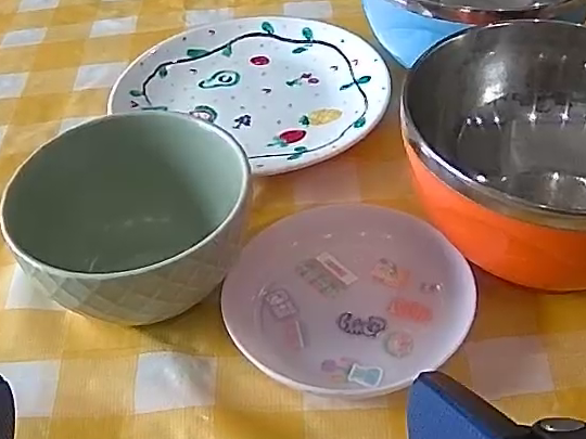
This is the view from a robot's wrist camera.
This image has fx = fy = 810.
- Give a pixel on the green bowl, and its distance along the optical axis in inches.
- 123,220, 13.5 inches
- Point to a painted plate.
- 255,94
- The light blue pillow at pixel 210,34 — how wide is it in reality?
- There isn't a light blue pillow in this view.
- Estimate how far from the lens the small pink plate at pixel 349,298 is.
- ~12.3 inches
